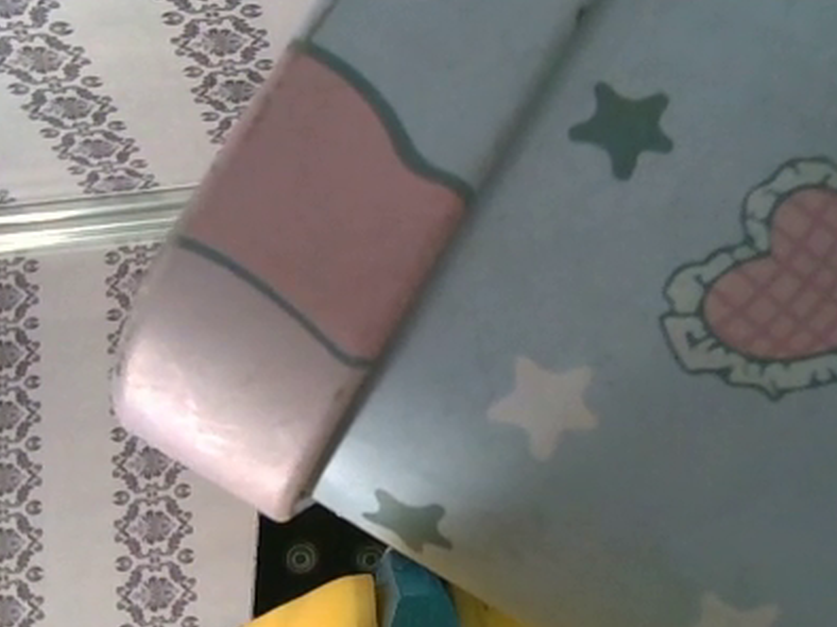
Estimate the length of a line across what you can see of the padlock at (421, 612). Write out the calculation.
Real span: about 1.0 cm
Endpoints: (382, 615), (457, 611)
Span in the image = sqrt((457 - 382)^2 + (615 - 611)^2) = 75 px
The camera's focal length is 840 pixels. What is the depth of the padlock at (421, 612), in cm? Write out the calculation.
Distance = focal length * real span / span in the image = 840 * 1.0 / 75 = 11.2 cm
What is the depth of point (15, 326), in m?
0.799
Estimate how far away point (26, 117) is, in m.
0.677
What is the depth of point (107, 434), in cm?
77.7
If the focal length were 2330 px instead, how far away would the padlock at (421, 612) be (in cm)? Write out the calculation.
Distance = focal length * real span / span in the image = 2330 * 1.0 / 75 = 31.1 cm
